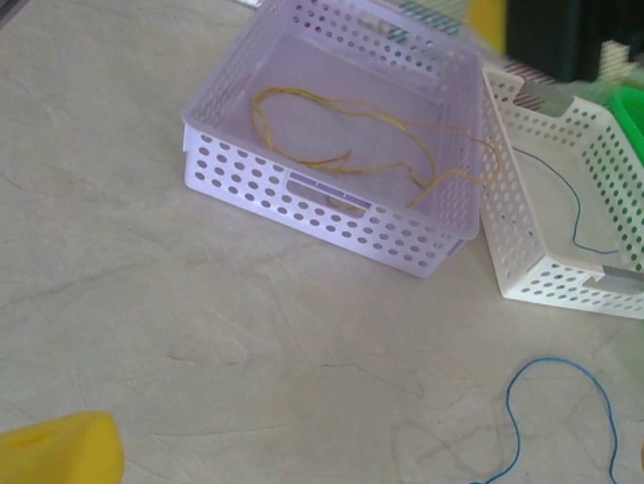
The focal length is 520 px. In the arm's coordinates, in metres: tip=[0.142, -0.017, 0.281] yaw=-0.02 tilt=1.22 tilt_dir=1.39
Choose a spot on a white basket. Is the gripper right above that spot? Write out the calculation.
White basket: pixel (531, 279)
Going straight down, the gripper lands: below the picture
Gap right in the picture ≈ 0.247 m
Gap up in the picture ≈ 0.263 m
Picture right, in the arm's axes = (cos(yaw), sin(yaw)) = (cos(-0.02), sin(-0.02)) = (1.000, -0.020)
Picture up, in the arm's axes = (-sin(yaw), cos(yaw)) = (0.020, 1.000)
Move = gap right * picture right + gap up * picture up = 0.247 * (1.000, -0.020) + 0.263 * (0.020, 1.000) = (0.252, 0.258) m
Goal = tip + move = (0.142, -0.017) + (0.252, 0.258) = (0.394, 0.241) m
Length of the move = sqrt(0.252^2 + 0.258^2) = 0.361 m
Lined up (within 0.02 m)? 0.361 >= 0.02, so no
